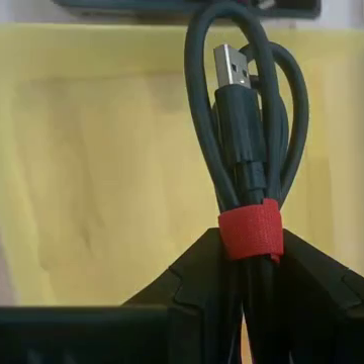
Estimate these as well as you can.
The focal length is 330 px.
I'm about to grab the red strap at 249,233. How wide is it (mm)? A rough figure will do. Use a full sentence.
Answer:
To fit around the red strap at 249,233, the fingers should spread 17 mm.
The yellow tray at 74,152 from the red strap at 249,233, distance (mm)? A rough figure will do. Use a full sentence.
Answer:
The straight-line distance between the yellow tray at 74,152 and the red strap at 249,233 is 143 mm.
